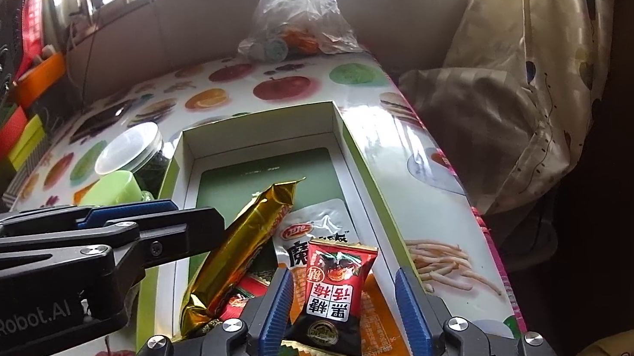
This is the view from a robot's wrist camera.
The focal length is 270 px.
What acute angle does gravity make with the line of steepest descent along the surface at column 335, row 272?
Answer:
83 deg
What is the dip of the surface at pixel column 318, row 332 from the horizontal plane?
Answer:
32 deg
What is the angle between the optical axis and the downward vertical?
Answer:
47 deg
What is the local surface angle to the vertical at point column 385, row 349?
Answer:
85 deg
